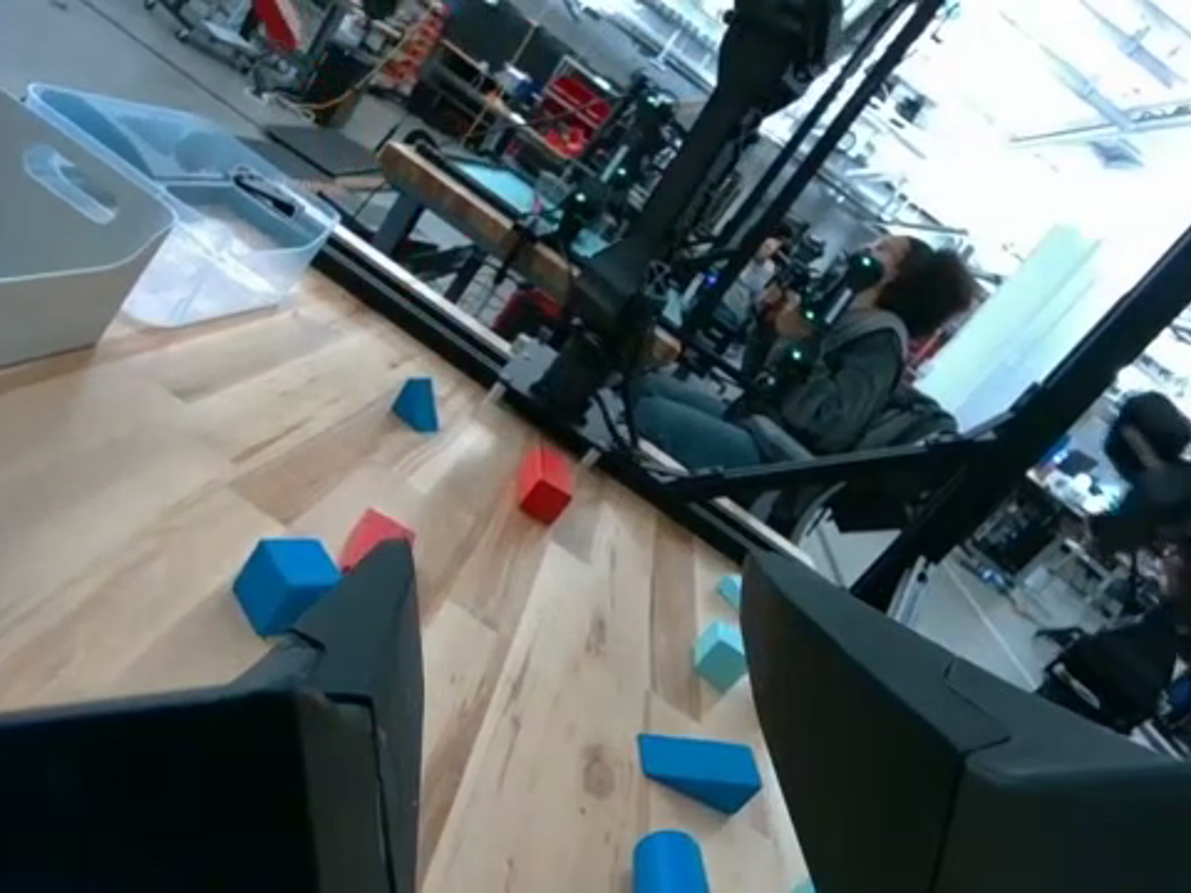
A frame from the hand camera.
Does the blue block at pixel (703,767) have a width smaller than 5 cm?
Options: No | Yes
Yes
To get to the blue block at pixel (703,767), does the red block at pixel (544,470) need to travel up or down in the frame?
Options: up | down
down
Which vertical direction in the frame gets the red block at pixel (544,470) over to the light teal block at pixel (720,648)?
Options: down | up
down
